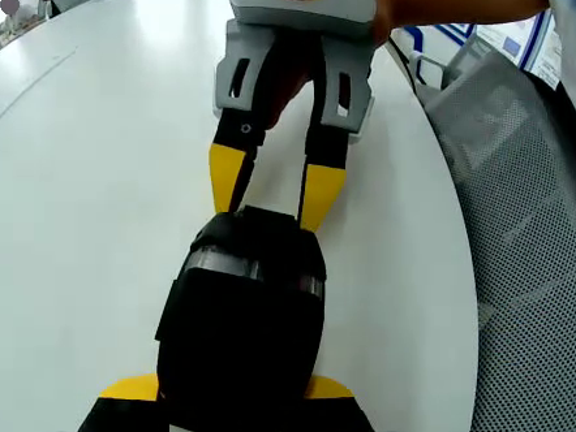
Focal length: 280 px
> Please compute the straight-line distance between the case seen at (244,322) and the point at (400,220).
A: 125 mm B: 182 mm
B
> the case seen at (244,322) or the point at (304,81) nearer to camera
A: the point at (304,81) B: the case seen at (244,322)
B
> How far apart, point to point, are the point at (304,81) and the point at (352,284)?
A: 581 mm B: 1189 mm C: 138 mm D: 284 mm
C
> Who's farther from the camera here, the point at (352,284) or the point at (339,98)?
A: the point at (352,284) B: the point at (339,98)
A
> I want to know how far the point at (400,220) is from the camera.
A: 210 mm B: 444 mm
A
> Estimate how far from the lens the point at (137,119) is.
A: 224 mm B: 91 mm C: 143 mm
A
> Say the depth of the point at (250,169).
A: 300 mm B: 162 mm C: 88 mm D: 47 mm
B
